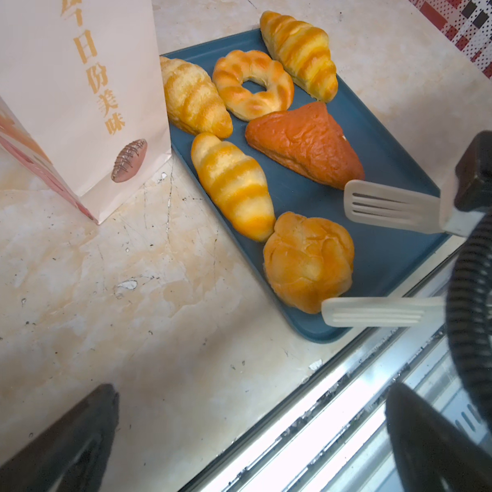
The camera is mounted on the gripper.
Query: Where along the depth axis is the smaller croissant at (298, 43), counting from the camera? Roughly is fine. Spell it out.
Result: three hundred sixty millimetres
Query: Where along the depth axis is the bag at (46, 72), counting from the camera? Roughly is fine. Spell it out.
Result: one hundred fifty-two millimetres
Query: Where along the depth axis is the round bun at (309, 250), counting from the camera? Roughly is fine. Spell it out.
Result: two hundred fifty millimetres
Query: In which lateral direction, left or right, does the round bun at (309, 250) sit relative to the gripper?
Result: right
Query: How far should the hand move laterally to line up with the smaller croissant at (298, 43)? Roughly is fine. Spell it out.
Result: right sixty-seven millimetres
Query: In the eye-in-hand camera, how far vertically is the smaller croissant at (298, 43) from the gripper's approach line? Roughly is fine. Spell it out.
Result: up one hundred forty-three millimetres
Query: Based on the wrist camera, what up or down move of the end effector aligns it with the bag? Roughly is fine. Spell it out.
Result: up ninety-eight millimetres
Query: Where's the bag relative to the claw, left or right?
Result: left
